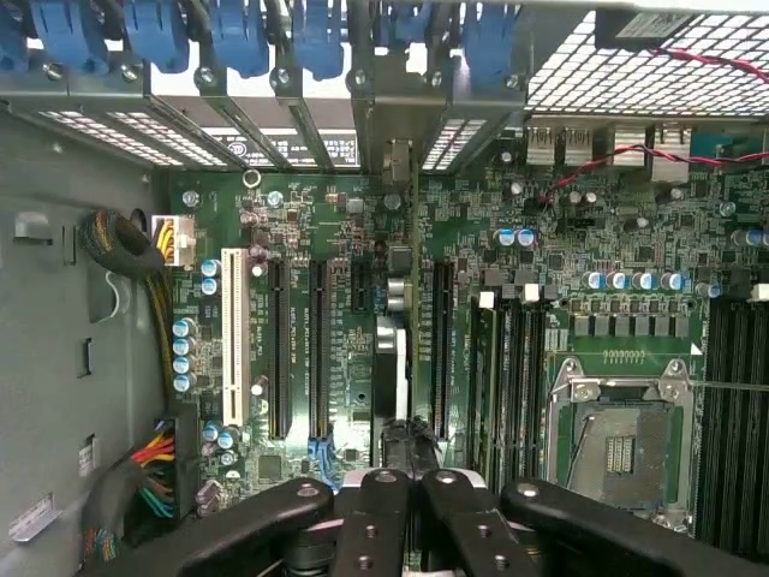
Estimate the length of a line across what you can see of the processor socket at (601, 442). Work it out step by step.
True size ≈ 7.7 cm
Opposite edges: (547, 441), (691, 445)
Size in the image = √((691 - 547)² + (445 - 441)²) = 144 px
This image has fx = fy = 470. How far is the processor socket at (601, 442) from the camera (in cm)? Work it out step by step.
Depth = focal length · true size / size in the image = 470 · 7.7 / 144 = 25.1 cm
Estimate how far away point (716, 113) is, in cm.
19.5
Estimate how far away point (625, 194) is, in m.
0.237
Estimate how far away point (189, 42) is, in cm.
12.0
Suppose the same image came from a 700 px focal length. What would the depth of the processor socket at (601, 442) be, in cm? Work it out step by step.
Depth = focal length · true size / size in the image = 700 · 7.7 / 144 = 37.4 cm
